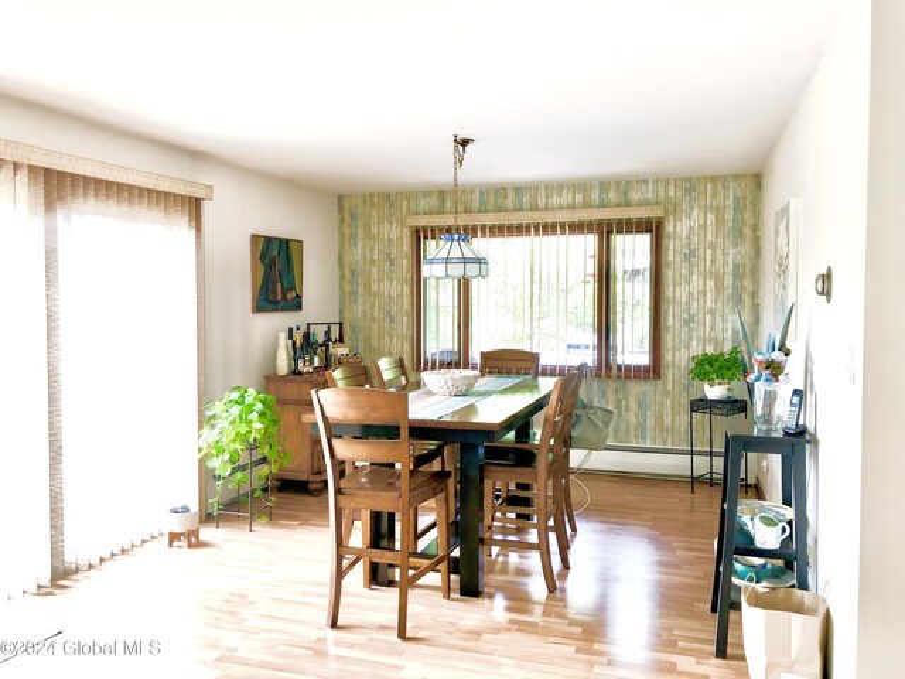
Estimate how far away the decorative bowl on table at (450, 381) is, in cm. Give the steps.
Edge pixels: (421, 376), (480, 376)
Physical span ≈ 33.5 cm
Span in the image = 480 - 421 = 59 px
Focal length ≈ 740 px
Distance from the camera = focal length * physical span / span in the image = 740 * 33.5 / 59 = 420.2 cm
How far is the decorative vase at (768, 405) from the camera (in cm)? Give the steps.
Edge pixels: (767, 381), (764, 430)
Physical span ≈ 20.6 cm
Span in the image = sqrt((767 - 764)^2 + (430 - 381)^2) = 49 px
Distance from the camera = focal length * physical span / span in the image = 740 * 20.6 / 49 = 311.1 cm
